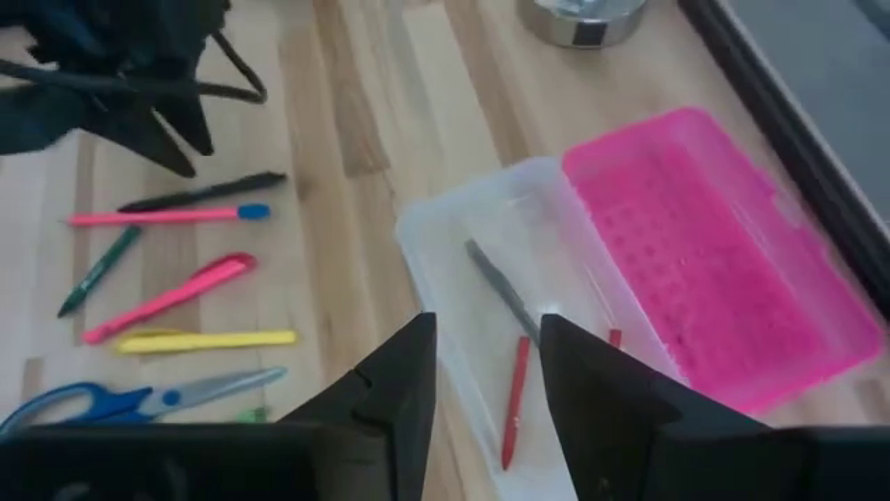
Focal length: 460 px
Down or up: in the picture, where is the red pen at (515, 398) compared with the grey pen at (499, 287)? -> down
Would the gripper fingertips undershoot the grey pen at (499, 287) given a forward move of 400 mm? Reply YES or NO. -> NO
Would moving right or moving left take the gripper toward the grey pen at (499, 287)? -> right
